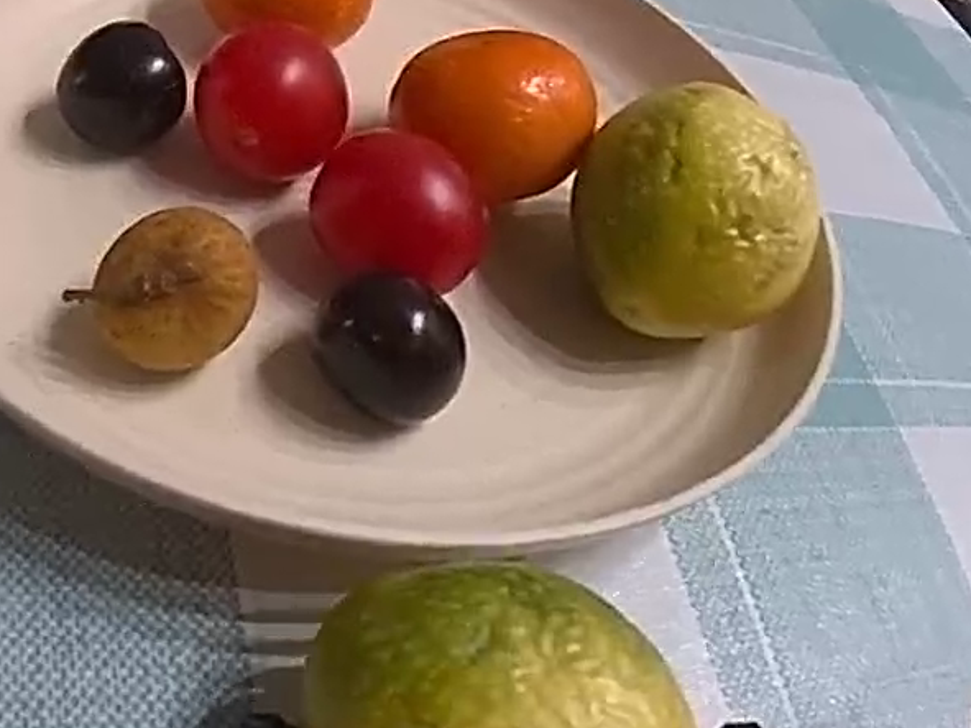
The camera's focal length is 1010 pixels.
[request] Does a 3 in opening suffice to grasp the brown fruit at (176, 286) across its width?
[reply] yes
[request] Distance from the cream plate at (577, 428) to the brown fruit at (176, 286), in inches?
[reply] My estimate is 3.4 in.
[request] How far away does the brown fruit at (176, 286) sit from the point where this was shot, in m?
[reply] 0.167 m, roughly.
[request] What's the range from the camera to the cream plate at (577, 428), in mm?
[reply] The camera is 209 mm from the cream plate at (577, 428).
